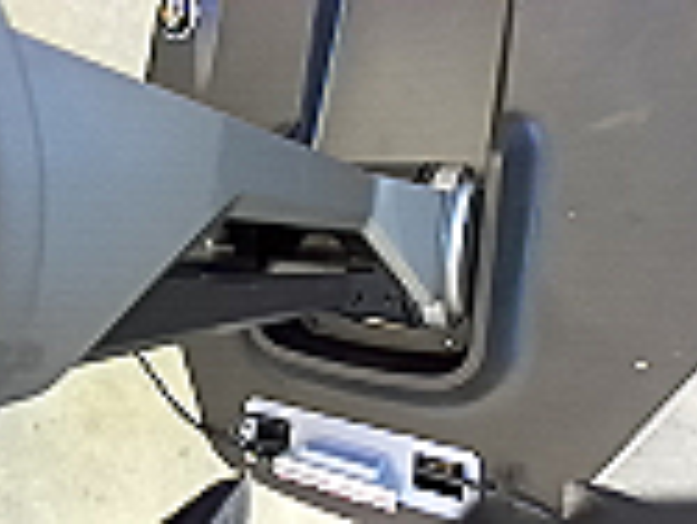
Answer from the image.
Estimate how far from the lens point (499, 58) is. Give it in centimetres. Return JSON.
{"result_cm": 44}
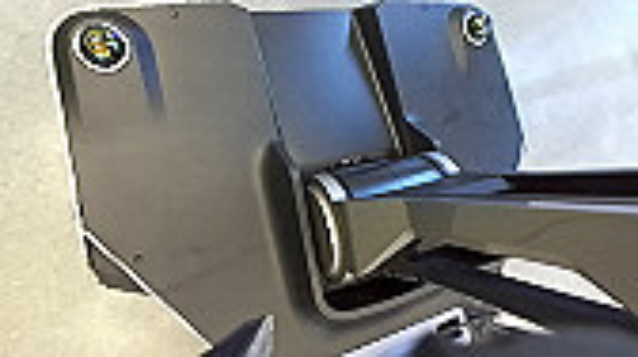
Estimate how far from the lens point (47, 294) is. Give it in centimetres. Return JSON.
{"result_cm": 60}
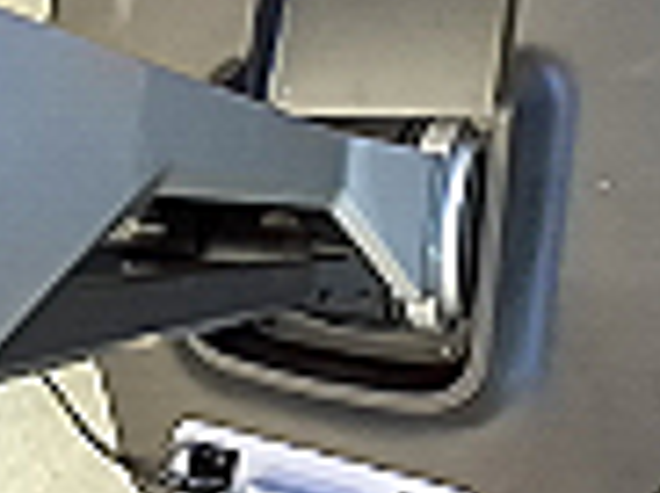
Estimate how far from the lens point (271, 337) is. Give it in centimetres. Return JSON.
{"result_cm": 49}
